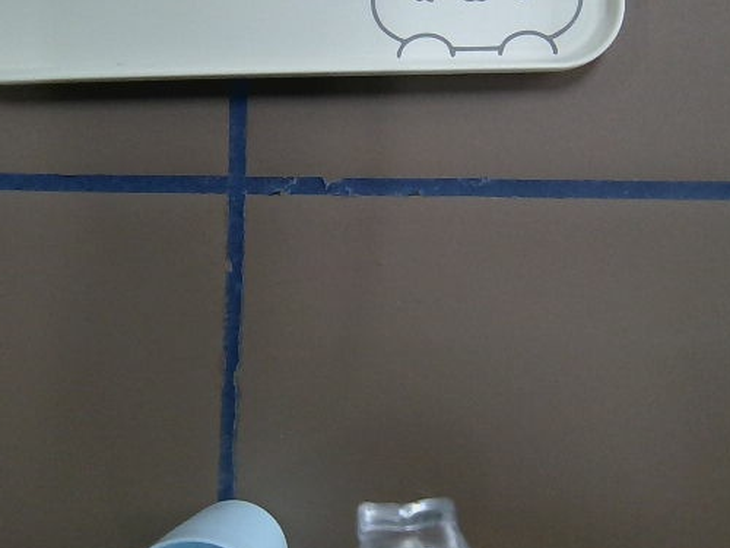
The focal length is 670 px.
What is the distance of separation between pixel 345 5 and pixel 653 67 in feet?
0.555

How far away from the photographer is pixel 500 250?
1.192 feet

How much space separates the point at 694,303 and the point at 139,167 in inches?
12.15

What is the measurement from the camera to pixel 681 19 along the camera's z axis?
35.9cm

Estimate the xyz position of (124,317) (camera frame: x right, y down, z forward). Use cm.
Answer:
(-13.3, 2.4, 37.1)

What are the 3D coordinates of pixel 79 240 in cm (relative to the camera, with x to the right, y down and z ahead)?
(-15.9, -1.9, 37.2)

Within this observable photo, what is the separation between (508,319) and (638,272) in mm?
73

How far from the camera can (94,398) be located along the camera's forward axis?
1.222 feet

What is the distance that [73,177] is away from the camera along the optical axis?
14.64 inches

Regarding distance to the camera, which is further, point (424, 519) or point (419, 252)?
point (419, 252)

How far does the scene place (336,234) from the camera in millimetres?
367

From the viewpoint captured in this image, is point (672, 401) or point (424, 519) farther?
point (672, 401)

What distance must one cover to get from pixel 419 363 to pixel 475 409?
38mm

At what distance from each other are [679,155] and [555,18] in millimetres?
99

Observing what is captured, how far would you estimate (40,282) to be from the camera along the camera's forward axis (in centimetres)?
37.3

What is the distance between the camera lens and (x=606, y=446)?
36.2 centimetres

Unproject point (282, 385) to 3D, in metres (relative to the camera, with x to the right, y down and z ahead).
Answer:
(-0.045, 0.060, 0.368)

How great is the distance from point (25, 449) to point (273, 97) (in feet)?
0.785

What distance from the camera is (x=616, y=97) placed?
1.183 ft

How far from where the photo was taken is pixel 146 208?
37.0 centimetres

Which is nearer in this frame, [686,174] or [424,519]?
[424,519]
